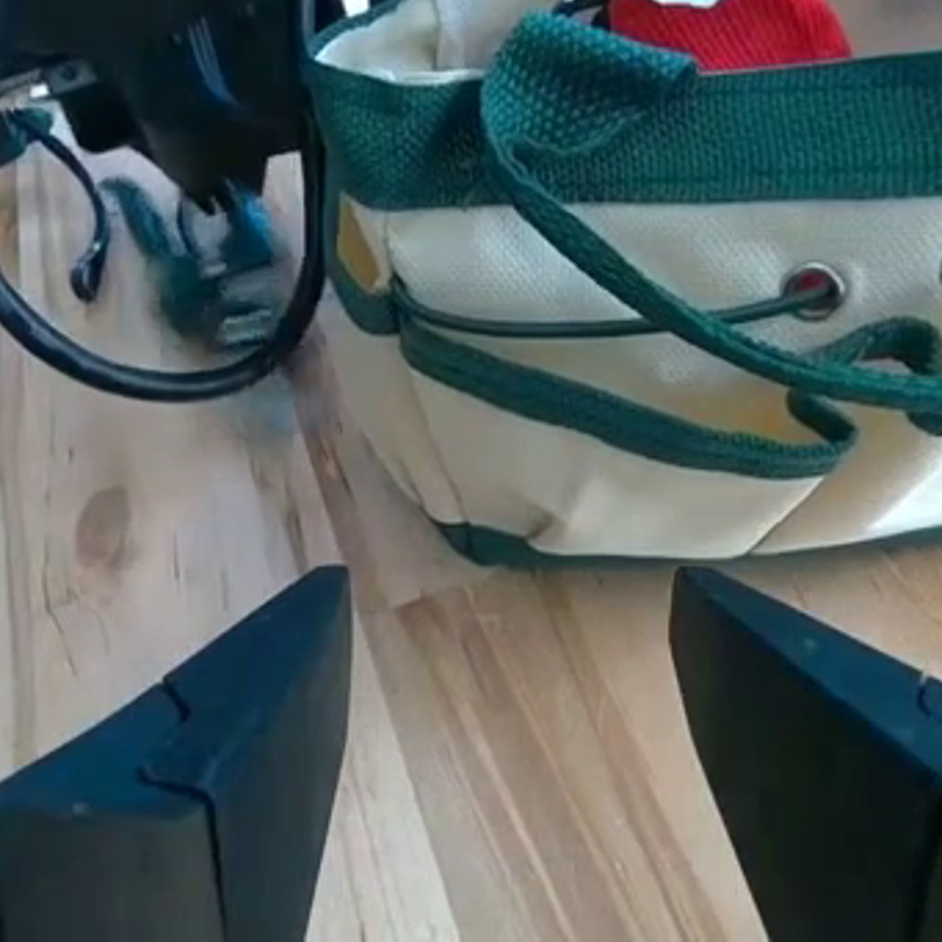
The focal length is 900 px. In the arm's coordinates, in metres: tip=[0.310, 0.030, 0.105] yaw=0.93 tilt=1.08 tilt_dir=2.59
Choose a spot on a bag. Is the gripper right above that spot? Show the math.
Bag: pixel (785, 308)
Where the gripper would land: (576, 876)
Gap right in the picture ≈ 0.046 m
Gap up in the picture ≈ 0.058 m
Picture right, in the arm's axes = (cos(yaw), sin(yaw)) = (cos(0.93), sin(0.93)) = (0.598, 0.802)
Picture up, in the arm's axes = (-sin(yaw), cos(yaw)) = (-0.802, 0.598)
Move = gap right × picture right + gap up × picture up = 0.046 × (0.598, 0.802) + 0.058 × (-0.802, 0.598) = (-0.019, 0.072) m
New position = tip + move = (0.310, 0.030) + (-0.019, 0.072) = (0.291, 0.102) m
Distance to move = √((-0.019)² + 0.072²) = 0.074 m
Lined up (within 0.02 m)? 0.074 ≥ 0.02, so no
